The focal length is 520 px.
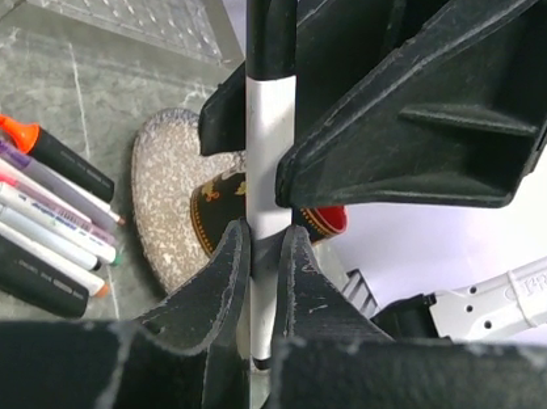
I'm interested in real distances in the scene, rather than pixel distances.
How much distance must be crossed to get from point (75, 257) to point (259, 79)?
250 mm

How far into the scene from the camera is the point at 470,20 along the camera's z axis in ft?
0.383

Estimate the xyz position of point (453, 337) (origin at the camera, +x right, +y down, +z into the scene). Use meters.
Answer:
(0.171, 0.126, 0.487)

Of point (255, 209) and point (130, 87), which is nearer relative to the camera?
point (255, 209)

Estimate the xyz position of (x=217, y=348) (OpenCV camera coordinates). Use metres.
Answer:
(-0.007, 0.018, 0.066)

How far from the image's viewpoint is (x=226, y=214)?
0.462 meters

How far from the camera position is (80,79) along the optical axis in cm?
44.1

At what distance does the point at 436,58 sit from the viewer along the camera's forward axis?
0.380 ft

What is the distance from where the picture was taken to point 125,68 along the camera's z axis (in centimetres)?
51.1

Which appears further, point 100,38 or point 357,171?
point 100,38

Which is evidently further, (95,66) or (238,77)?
(95,66)

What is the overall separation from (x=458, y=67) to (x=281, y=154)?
5.0cm

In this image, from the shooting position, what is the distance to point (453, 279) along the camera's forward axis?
808 mm

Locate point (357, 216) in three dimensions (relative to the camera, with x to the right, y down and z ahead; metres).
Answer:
(0.138, 0.020, 0.839)

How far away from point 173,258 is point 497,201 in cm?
32.1

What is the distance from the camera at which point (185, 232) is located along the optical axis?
0.462m

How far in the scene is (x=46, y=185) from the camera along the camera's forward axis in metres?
0.339

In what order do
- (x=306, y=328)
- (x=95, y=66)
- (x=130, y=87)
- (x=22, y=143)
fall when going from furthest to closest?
(x=130, y=87) → (x=95, y=66) → (x=22, y=143) → (x=306, y=328)

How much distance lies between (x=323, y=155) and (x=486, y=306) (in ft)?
1.400

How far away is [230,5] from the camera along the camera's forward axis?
0.853m

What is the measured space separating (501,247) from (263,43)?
747 mm

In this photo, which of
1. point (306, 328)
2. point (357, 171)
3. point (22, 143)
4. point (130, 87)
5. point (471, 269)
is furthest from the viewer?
point (471, 269)

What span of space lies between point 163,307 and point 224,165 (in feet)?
1.644
